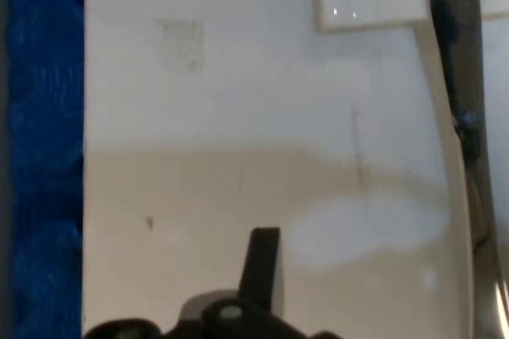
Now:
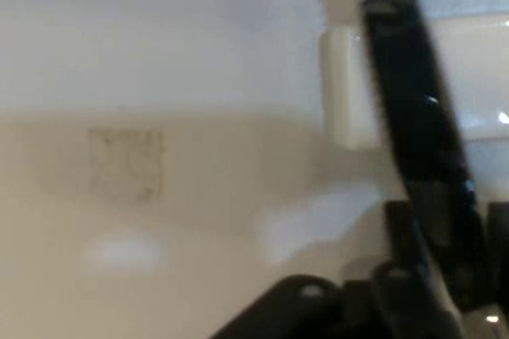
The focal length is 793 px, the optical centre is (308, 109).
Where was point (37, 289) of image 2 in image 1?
[121, 129]
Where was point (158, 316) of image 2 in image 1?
[201, 148]
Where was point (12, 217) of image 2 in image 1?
[104, 80]
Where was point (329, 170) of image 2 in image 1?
[316, 47]
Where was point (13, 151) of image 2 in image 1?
[105, 35]
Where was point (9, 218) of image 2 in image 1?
[103, 80]
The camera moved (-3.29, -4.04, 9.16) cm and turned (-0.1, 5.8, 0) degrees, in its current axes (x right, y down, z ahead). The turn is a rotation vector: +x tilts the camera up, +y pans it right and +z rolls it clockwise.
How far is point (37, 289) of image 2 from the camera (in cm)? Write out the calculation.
In image 1: (121, 129)
Lens distortion: small
Without the rotation = (121, 129) rotated by (0.1, -5.8, 0) degrees = (34, 128)
Parallax in y = 128 - 289 = -161 px
Pixels from centre = 128 - 109 = 19 px
Depth = (focal length * move down - pixels from centre * move ahead) / parallax = (793 * (-4.04) - 19 * 9.16) / (-161) = (-3203.72 - 174.04) / (-161) = -3377.76 / (-161) = 21.0 cm
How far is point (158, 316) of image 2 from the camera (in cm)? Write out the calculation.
In image 1: (201, 148)
Lens distortion: small
Without the rotation = (201, 148) rotated by (0.1, -5.8, 0) degrees = (118, 147)
Parallax in y = 147 - 316 = -169 px
Pixels from centre = 147 - 109 = 38 px
Depth = (focal length * move down - pixels from centre * move ahead) / parallax = (793 * (-4.04) - 38 * 9.16) / (-169) = (-3203.72 - 348.08) / (-169) = -3551.8 / (-169) = 21.0 cm
